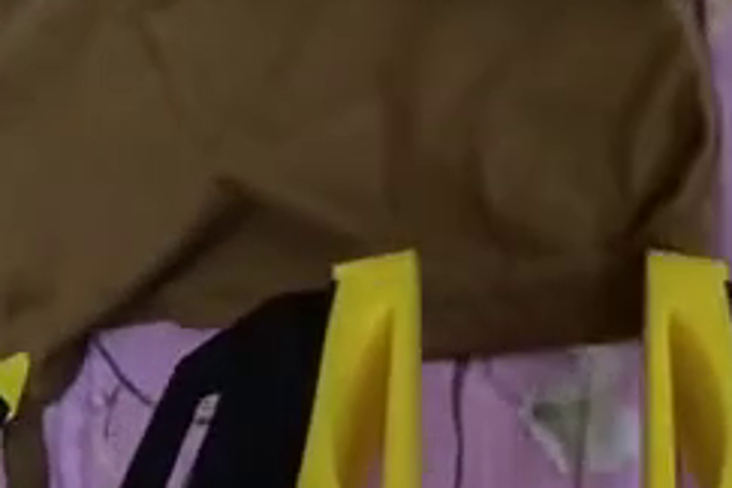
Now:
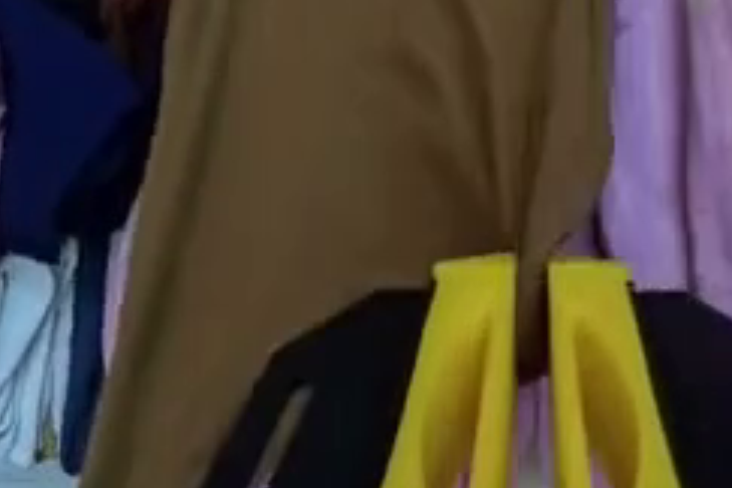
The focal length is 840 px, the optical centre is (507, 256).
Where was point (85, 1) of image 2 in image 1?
out of view
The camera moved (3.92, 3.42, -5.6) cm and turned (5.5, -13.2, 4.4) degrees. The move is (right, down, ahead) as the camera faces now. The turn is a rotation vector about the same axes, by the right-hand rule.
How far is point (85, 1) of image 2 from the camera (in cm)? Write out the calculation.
Same point in image 1: out of view, so can't triangulate
Depth ~ 76.1 cm
